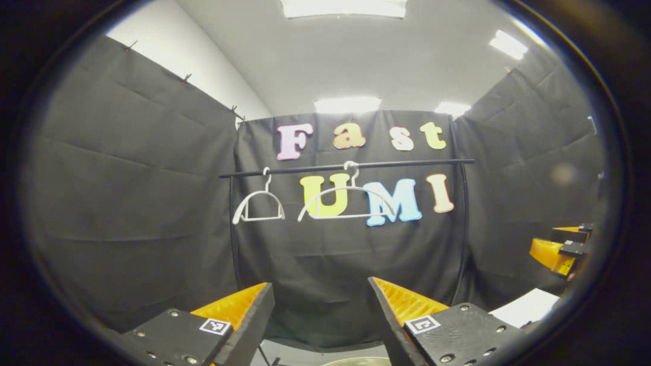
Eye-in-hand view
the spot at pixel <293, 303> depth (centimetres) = 99.4
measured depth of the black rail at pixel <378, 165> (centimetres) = 64.1
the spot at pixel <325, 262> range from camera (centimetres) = 106.4
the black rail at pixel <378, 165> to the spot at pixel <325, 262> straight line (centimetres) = 76.4
